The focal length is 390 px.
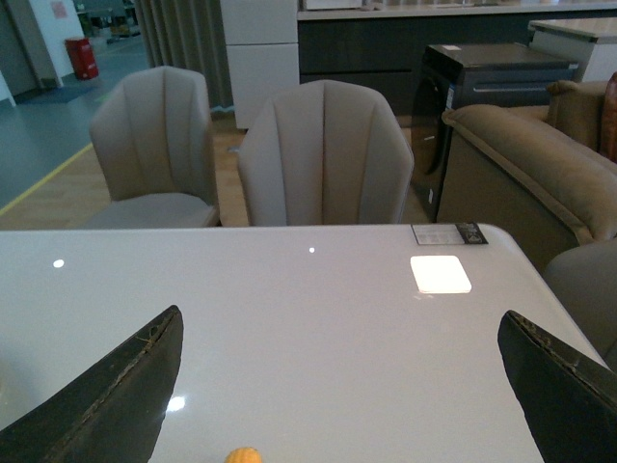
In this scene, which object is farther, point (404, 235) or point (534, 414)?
point (404, 235)

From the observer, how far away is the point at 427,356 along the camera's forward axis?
0.541m

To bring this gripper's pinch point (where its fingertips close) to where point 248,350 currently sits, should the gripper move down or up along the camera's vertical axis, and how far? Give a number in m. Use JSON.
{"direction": "down", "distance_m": 0.143}

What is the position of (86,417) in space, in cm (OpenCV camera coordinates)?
(-3.7, 3.0, 6.4)

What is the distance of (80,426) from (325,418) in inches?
17.69

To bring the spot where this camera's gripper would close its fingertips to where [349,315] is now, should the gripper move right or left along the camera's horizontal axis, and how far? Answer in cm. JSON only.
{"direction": "right", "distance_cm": 5.7}

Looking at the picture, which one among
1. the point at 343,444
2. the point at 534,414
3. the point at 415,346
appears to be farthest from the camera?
the point at 415,346

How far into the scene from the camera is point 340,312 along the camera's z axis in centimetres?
62.0

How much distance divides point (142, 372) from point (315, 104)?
1.006m

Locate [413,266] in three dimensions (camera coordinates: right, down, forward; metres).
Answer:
(0.195, 0.057, 0.718)

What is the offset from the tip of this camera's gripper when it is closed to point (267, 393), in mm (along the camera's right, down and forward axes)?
(-61, 181, 395)

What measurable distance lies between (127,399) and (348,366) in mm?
489

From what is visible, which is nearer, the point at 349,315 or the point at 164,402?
the point at 164,402

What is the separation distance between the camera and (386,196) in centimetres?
97.4

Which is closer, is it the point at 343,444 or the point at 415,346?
the point at 343,444

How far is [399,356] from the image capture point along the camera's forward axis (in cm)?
54.2

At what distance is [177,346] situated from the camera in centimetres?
9.6

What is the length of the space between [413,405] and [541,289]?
346 mm

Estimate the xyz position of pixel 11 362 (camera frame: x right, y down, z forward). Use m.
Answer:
(-0.417, 0.176, 0.532)

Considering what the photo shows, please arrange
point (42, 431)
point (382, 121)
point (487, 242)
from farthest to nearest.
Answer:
point (382, 121) > point (487, 242) > point (42, 431)

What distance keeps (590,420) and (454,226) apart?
80.9 cm

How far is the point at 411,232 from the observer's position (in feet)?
2.719

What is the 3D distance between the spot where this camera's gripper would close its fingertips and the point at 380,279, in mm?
603

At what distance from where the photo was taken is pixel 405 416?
0.467m

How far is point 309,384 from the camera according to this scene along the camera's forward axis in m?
0.506

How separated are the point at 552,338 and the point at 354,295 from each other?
0.572m

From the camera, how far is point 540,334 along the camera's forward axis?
8.8 centimetres
